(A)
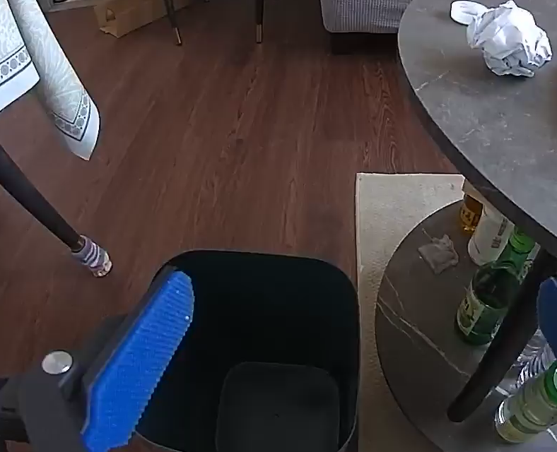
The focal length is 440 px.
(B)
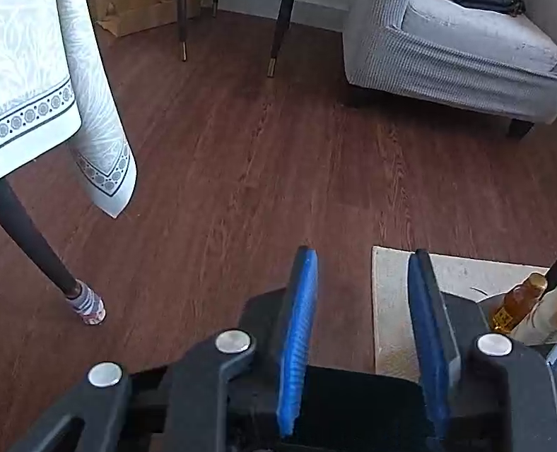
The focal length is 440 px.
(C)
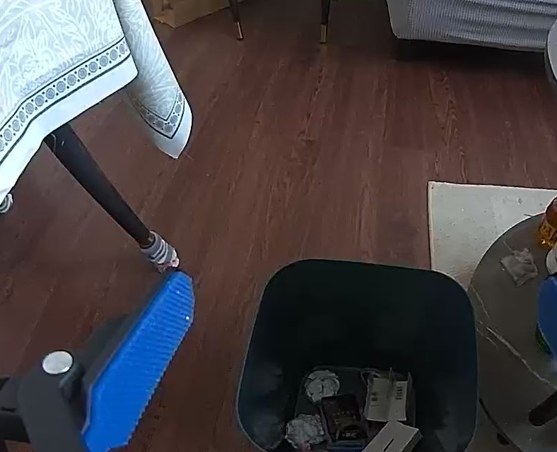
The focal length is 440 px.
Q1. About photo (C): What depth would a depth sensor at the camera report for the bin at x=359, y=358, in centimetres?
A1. 64.2 cm

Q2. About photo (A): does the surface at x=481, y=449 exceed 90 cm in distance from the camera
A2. no

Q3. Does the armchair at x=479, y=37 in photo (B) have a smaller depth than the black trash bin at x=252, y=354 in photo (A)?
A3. no

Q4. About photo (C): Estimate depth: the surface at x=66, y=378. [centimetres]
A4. 7.6 cm

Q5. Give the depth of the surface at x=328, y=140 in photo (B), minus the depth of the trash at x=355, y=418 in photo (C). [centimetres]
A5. 54.4 cm

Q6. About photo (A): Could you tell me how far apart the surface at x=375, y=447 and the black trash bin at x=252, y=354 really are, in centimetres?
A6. 23.1 cm

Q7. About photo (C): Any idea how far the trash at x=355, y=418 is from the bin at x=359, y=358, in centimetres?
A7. 10.1 cm

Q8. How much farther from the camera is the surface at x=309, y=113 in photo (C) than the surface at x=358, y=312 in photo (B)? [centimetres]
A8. 30.3 cm

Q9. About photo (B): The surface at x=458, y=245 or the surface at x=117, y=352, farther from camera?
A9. the surface at x=458, y=245

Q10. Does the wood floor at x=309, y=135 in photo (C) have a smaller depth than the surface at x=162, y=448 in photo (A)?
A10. no

